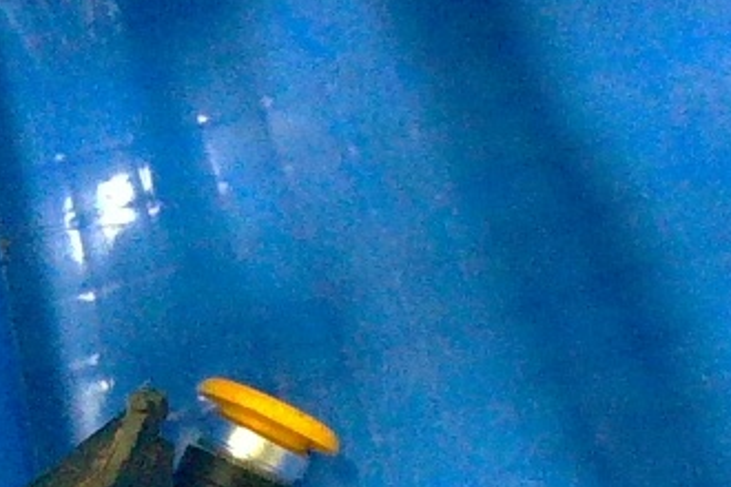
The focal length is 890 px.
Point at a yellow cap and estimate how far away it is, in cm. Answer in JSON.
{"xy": [253, 410], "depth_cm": 21.5}
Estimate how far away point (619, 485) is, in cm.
25.0
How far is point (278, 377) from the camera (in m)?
0.259
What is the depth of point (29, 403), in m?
0.257
